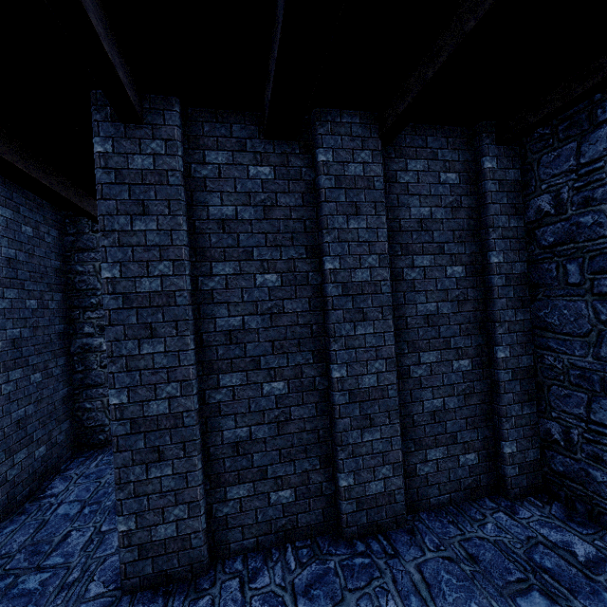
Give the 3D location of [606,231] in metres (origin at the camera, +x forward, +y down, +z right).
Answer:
(3.86, -0.91, 3.86)

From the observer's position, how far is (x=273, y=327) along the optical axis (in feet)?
13.8

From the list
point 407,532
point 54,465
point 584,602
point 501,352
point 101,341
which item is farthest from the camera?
point 101,341

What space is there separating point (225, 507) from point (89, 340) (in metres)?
5.89

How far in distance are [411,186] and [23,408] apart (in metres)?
8.01

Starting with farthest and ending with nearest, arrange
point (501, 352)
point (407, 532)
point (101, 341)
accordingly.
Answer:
point (101, 341) > point (501, 352) > point (407, 532)

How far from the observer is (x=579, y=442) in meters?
4.32

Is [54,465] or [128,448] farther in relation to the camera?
[54,465]

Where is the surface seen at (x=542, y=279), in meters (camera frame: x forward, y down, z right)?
(4.70, -0.37, 3.70)

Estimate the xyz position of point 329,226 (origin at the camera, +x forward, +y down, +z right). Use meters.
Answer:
(4.21, -1.07, 0.36)

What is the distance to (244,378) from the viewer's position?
13.5ft

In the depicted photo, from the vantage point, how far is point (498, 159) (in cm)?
483

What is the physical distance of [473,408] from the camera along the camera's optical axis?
4.88m

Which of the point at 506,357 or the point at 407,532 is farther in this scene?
the point at 506,357

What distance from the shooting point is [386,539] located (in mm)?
4168

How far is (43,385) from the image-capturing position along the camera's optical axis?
636 cm

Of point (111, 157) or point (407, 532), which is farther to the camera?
point (407, 532)

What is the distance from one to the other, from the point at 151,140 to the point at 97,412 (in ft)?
22.8

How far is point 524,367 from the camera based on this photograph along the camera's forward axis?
16.0ft

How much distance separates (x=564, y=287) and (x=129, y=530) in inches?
259

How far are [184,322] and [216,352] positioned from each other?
1.93ft

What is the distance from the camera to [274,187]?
4.26m

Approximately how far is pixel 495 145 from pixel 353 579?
6.41m
